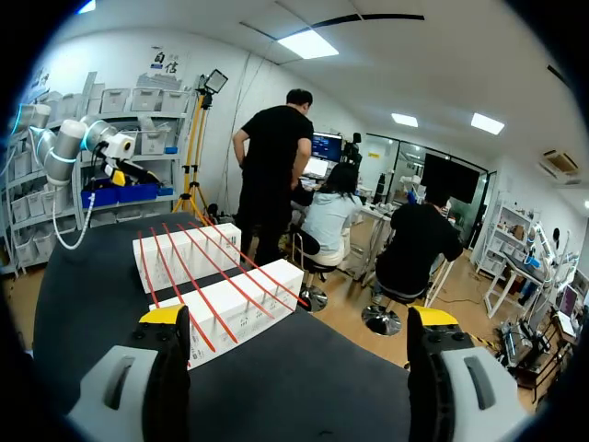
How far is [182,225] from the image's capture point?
67.2cm

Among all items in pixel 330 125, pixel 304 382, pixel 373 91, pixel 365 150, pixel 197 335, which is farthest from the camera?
pixel 365 150

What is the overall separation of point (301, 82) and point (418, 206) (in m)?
3.127

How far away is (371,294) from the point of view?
175.4cm

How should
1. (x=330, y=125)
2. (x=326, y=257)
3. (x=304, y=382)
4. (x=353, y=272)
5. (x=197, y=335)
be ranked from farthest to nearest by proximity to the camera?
(x=330, y=125) → (x=353, y=272) → (x=326, y=257) → (x=304, y=382) → (x=197, y=335)

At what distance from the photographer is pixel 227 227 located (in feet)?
1.602

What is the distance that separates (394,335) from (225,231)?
1.502m

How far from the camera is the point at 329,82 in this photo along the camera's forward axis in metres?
2.794

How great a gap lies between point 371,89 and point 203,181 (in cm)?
311.0

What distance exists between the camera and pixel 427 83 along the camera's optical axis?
5.420ft

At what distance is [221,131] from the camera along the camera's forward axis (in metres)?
2.241

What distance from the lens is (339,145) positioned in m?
2.231

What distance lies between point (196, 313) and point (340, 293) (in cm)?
167.5

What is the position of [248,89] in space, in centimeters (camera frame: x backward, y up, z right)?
(-225.1, 196.2, -74.0)

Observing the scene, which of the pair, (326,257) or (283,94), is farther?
(283,94)

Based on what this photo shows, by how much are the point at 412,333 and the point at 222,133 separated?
276.3 cm

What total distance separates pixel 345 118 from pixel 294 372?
5.045m

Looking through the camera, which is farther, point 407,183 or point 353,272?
point 407,183

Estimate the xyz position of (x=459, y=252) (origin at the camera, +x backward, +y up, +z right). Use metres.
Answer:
(-0.997, -0.192, 1.116)

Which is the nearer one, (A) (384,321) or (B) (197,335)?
(B) (197,335)

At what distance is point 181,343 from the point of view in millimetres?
63

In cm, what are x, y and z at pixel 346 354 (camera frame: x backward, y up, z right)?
(-30.5, -25.0, 9.1)

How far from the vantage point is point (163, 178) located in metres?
1.886
